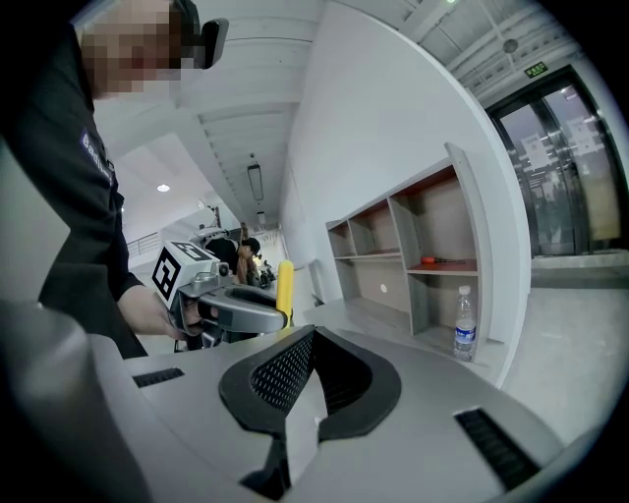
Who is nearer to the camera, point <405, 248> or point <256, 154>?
point <405, 248>
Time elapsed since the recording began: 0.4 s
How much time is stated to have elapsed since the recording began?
0.4 s
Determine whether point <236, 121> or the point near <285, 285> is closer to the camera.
point near <285, 285>
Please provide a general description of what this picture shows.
A wide-angle view from a gripper shows a person in dark clothing holding a device with a black-and-white marker cube, beside a white wall or panel, a shelving unit and a glass door.
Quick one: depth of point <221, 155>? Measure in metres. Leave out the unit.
1.85
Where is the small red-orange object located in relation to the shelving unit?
The small red-orange object is on a shelf of the unit.
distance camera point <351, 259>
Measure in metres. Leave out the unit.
1.06
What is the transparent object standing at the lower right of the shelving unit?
A plastic bottle
